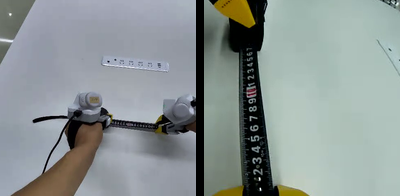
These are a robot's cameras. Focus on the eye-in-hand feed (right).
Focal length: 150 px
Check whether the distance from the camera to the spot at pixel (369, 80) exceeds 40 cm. no
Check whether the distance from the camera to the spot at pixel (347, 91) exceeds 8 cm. yes
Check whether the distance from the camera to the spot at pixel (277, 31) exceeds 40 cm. no
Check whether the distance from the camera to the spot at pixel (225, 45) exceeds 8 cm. yes
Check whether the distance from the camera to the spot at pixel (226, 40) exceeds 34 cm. no
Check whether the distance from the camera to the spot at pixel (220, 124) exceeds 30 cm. no
